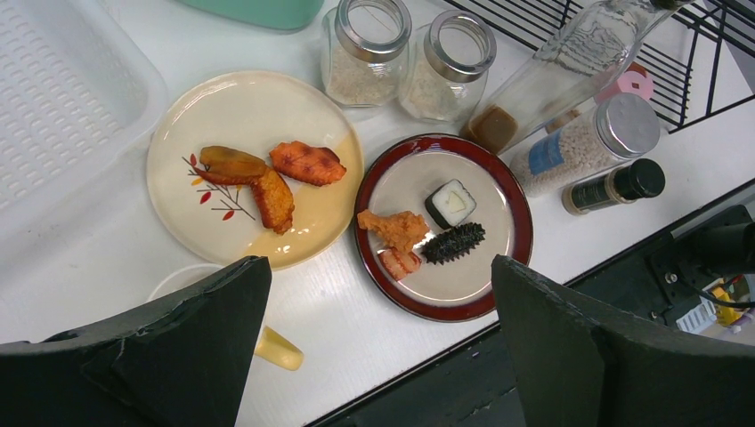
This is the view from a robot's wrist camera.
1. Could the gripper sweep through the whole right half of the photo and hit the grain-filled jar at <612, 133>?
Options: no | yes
yes
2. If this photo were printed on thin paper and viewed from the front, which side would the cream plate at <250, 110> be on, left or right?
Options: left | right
left
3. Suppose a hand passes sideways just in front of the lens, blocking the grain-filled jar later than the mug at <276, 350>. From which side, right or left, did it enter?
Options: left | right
left
